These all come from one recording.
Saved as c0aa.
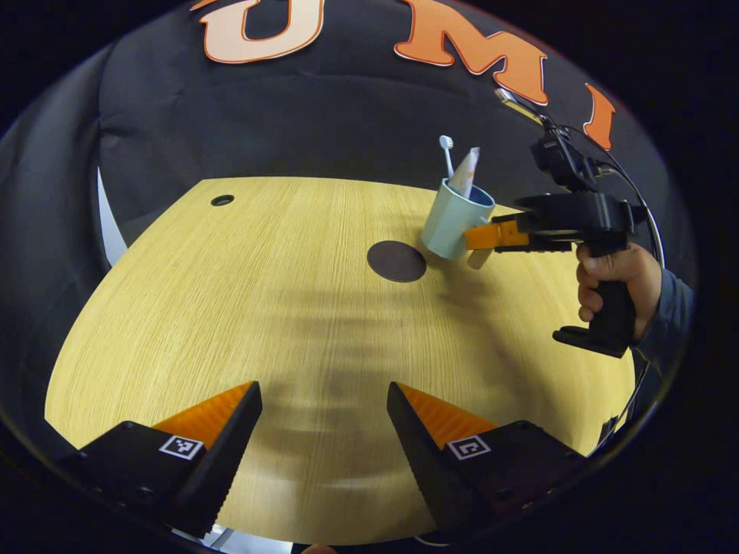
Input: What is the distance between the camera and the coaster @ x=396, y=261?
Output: 38.4 centimeters
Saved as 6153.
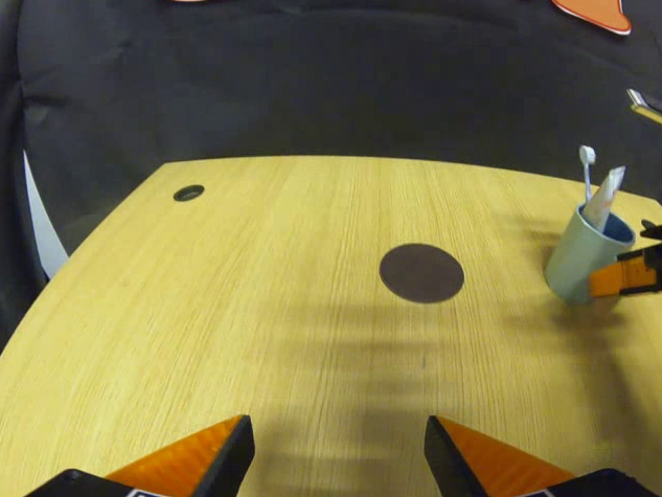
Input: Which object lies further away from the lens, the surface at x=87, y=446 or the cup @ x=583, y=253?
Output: The cup @ x=583, y=253
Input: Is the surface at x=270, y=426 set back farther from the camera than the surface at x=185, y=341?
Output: No
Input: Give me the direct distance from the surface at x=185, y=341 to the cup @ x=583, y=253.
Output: 41.1 centimeters
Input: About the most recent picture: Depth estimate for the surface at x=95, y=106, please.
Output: 47.1 centimeters
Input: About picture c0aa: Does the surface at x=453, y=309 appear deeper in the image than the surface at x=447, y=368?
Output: Yes
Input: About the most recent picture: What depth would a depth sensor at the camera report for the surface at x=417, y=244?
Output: 38.8 centimeters
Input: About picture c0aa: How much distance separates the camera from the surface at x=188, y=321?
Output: 24.8 centimeters
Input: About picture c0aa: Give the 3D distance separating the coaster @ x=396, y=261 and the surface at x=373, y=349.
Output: 17.0 centimeters
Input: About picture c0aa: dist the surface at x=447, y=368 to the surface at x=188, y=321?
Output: 33.2 centimeters
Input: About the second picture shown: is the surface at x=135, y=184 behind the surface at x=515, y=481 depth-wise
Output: Yes
